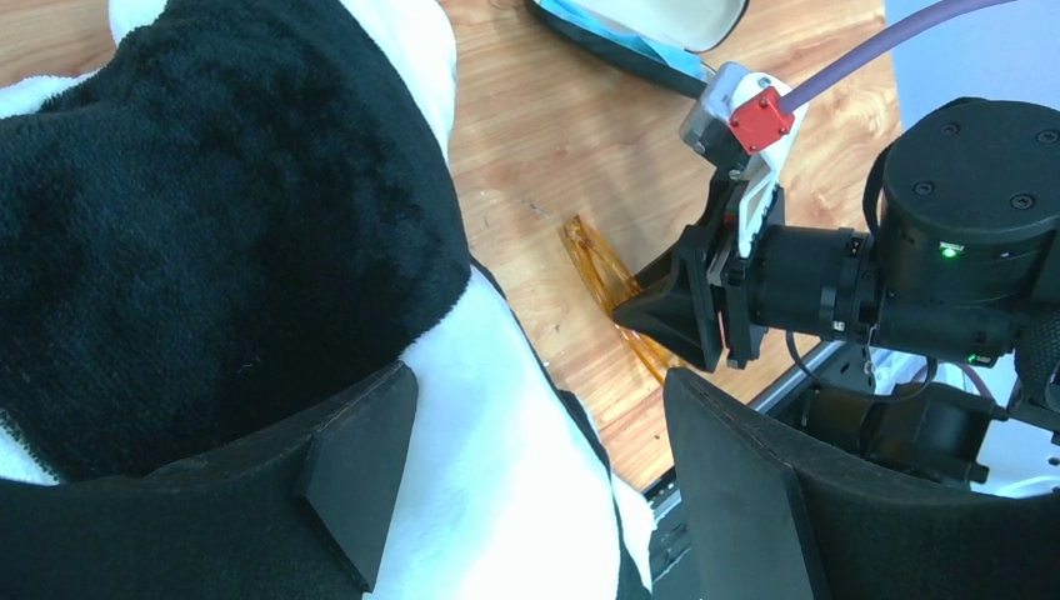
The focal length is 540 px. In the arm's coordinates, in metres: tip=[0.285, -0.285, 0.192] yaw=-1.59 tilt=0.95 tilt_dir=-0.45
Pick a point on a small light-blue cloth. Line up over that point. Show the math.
Small light-blue cloth: at (675, 56)
Going straight down, the gripper lands at: (489, 358)
Gap right in the image ≈ 0.184 m
Gap up in the image ≈ 0.179 m
Image right, in the arm's axes = (cos(yaw), sin(yaw)) = (cos(-1.59), sin(-1.59)) = (-0.019, -1.000)
Image up, in the arm's axes = (-sin(yaw), cos(yaw)) = (1.000, -0.019)
Move = gap right × image right + gap up × image up = 0.184 × (-0.019, -1.000) + 0.179 × (1.000, -0.019) = (0.176, -0.187) m
New position = tip + move = (0.285, -0.285) + (0.176, -0.187) = (0.461, -0.472) m
Distance to move = √(0.176² + (-0.187)²) = 0.257 m
Lined up to begin with (within 0.02 m)? 0.257 ≥ 0.02, so no
